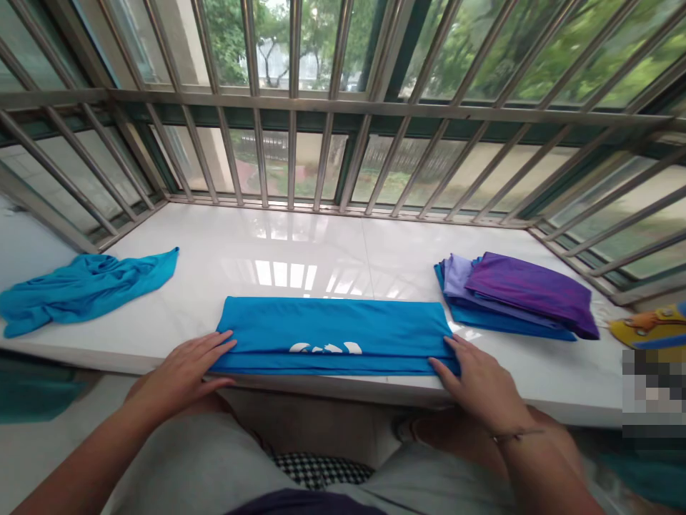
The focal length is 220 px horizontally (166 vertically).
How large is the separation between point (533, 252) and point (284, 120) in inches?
38.46

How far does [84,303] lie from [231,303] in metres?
0.326

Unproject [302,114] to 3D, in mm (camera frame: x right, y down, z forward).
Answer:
(-115, -529, 587)

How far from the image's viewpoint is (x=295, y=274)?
1.312 meters

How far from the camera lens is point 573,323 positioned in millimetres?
538

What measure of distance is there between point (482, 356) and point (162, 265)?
0.762m

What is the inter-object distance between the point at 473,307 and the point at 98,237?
41.90 inches

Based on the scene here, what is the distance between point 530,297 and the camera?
0.566m

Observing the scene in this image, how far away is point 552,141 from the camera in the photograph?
69.7 cm

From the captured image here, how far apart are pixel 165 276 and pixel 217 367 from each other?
324 millimetres

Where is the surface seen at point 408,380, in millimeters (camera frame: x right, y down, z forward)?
(114, 303, 459)

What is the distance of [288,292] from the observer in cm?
148.4

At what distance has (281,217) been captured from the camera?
88.1cm

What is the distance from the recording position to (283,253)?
1.168 meters

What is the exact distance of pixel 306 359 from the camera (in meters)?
0.435

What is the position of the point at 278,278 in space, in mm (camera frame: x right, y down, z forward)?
(-424, 181, 1380)

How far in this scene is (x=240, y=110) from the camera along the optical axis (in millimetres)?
531

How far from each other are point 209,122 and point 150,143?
263 mm
